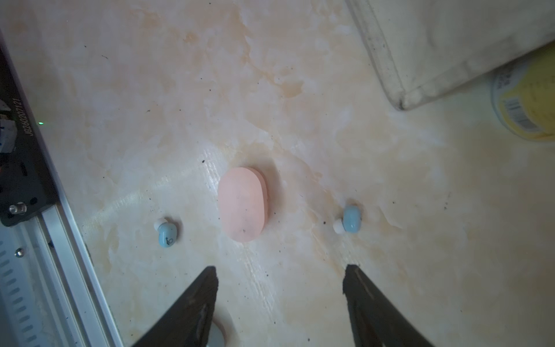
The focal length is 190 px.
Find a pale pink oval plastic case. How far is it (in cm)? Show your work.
Location: (241, 187)
Edges: (218, 204), (267, 204)
Size in the image = 267 − 218 = 49 px
True size ≈ 4.3 cm
Distance from the camera = focal length × true size / size in the image = 190 × 4.3 / 49 = 16.7 cm
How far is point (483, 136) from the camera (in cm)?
15.9
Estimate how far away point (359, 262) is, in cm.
17.4
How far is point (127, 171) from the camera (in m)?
0.21
